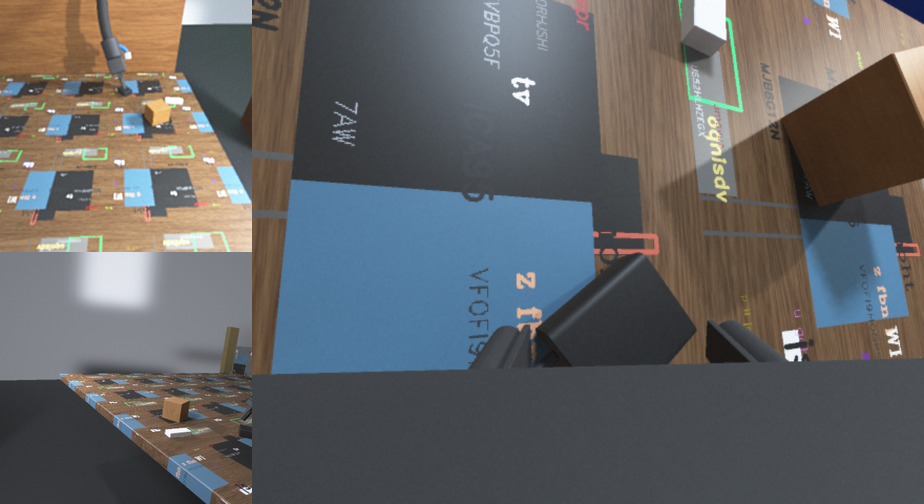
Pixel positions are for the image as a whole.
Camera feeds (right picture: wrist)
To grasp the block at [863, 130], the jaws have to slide right.
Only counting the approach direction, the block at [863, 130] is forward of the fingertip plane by 71 mm.
